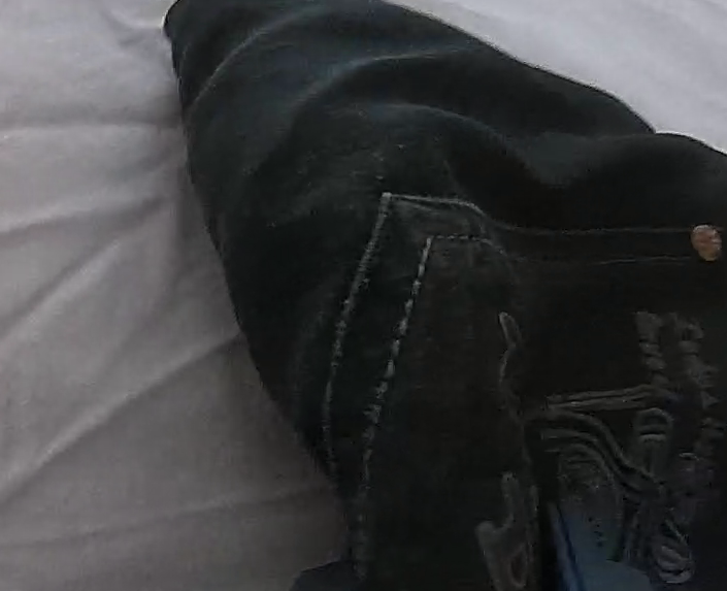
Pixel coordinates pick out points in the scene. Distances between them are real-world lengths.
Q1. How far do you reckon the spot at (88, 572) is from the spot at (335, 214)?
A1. 3.2 in

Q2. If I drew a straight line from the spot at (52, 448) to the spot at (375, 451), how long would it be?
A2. 2.7 in

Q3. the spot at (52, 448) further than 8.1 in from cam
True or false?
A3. false

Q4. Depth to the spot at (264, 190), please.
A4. 4.7 in

